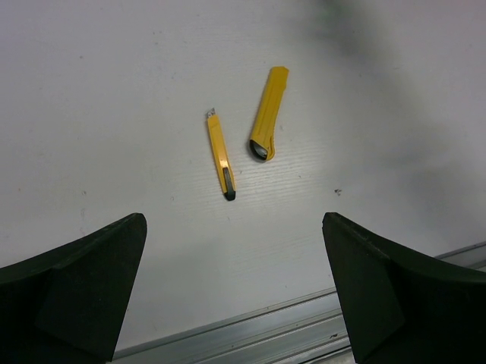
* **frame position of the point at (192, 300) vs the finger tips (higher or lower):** lower
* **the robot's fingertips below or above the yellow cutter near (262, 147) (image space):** below
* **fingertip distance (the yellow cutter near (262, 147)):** 20.8 cm
